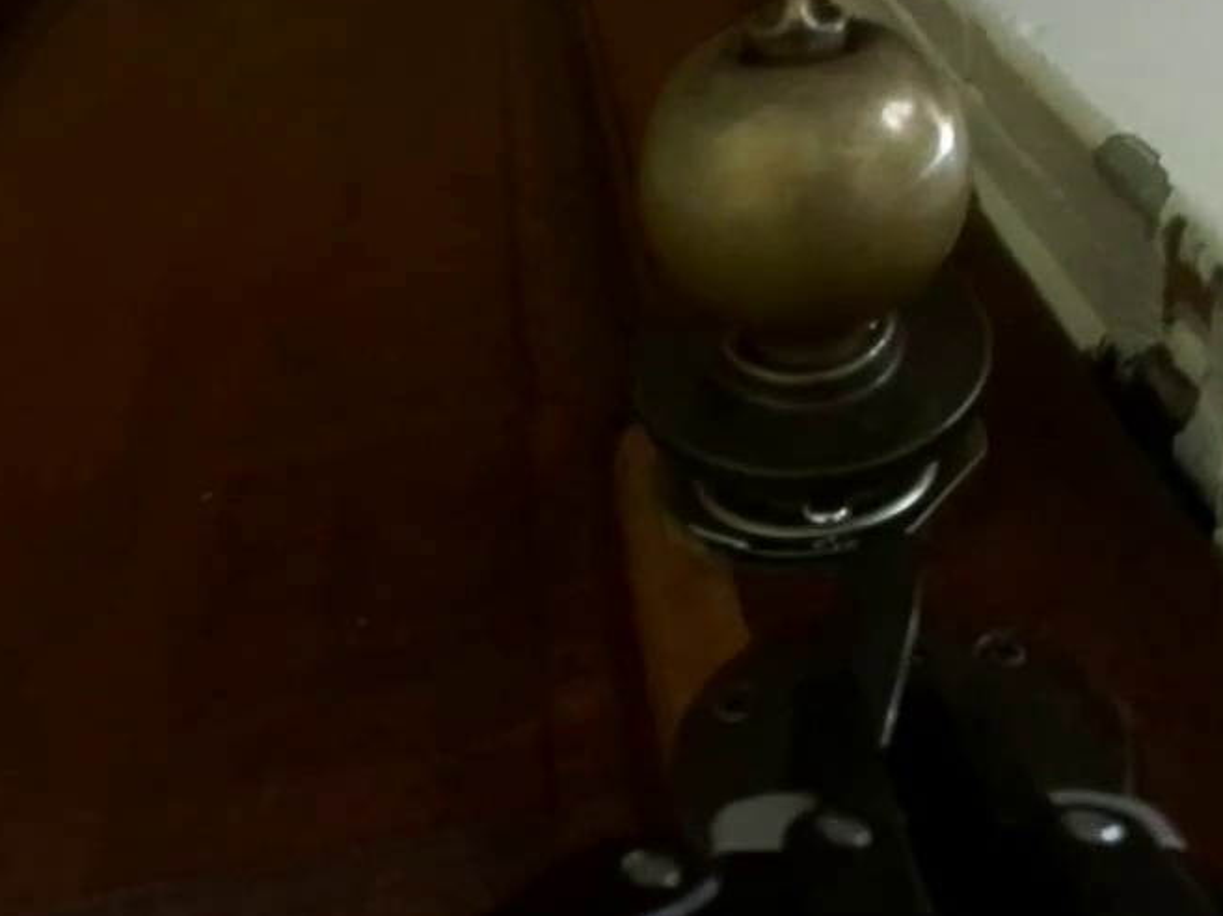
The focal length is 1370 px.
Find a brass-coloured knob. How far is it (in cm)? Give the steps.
Location: (805, 136)
Opposite edges: (698, 305), (909, 44)
Apparent size = √((909 − 698)² + (305 − 44)²) = 336 px
Actual size ≈ 5.0 cm
Distance from the camera = focal length × actual size ÷ apparent size = 1370 × 5.0 ÷ 336 = 20.4 cm
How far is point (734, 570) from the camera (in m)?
0.238
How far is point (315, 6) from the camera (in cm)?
60.0
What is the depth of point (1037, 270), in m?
0.313
